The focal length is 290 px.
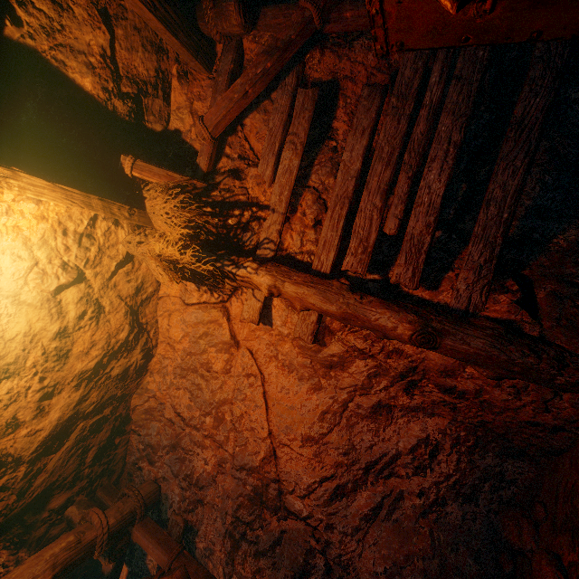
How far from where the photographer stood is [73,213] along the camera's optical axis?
287cm

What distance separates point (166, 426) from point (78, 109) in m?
4.07

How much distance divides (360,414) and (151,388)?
301 centimetres

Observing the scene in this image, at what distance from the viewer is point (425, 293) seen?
9.06 ft

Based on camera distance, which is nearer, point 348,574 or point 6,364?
point 6,364

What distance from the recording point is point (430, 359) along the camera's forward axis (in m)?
2.61

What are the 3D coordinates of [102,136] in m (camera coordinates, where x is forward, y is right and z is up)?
(2.94, -1.89, 1.55)

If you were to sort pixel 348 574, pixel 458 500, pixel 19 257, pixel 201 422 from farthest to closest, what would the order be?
1. pixel 201 422
2. pixel 348 574
3. pixel 458 500
4. pixel 19 257

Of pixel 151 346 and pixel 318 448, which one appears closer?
pixel 318 448

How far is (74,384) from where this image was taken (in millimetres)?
3334

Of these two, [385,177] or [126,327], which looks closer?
[385,177]

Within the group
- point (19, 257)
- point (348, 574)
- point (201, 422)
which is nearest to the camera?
point (19, 257)

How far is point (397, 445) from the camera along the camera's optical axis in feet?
10.1

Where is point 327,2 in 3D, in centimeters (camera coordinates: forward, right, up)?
(264, 34, 262)

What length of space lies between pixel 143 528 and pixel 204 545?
0.85 meters

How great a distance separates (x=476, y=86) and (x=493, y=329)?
6.79ft

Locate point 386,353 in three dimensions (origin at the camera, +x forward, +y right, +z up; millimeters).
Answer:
(2834, 952, -624)

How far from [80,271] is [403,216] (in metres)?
3.35

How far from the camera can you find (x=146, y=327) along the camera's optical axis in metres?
3.99

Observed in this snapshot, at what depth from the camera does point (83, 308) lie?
3203 mm

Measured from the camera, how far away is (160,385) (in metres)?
4.23

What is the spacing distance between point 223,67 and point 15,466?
4808 mm

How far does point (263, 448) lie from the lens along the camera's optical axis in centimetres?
352
